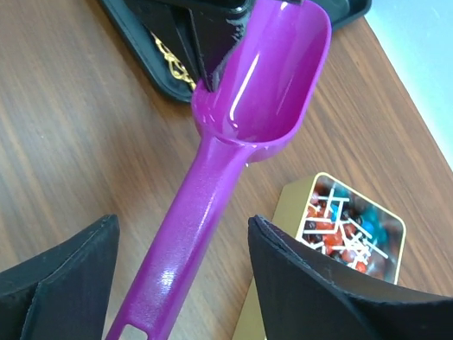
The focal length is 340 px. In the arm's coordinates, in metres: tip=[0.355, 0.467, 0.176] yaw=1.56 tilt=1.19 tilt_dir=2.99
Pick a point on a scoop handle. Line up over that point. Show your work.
Scoop handle: pixel (187, 253)
Going straight down, the gripper lands at: (181, 222)
Error right in the picture ≈ 0.001 m
Error up in the picture ≈ -0.014 m
Picture right, in the arm's axes = (cos(yaw), sin(yaw)) = (cos(1.56), sin(1.56)) = (0.011, 1.000)
Picture up, in the arm's axes = (-sin(yaw), cos(yaw)) = (-1.000, 0.011)
Move = error right × picture right + error up × picture up = 0.001 × (0.011, 1.000) + (-0.014) × (-1.000, 0.011) = (0.014, 0.001) m
New position = tip + move = (0.355, 0.467) + (0.014, 0.001) = (0.369, 0.468) m
Distance to move = √(0.014² + 0.001²) = 0.014 m
Lined up before moving (within 0.02 m)? 0.014 < 0.02, so yes
